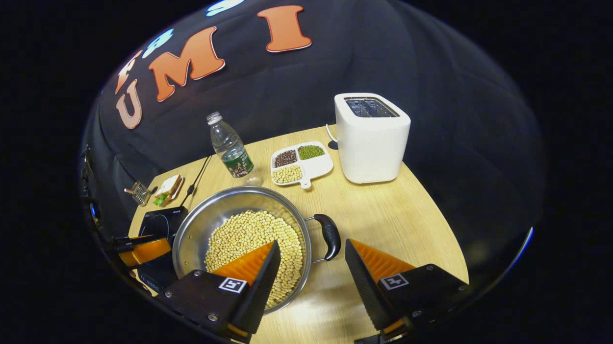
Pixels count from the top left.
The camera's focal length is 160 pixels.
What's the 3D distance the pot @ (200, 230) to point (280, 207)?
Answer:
190 mm
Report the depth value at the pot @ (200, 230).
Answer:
262 mm
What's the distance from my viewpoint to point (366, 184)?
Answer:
332 mm
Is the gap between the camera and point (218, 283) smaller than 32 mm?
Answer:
no
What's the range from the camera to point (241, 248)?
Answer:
244 mm
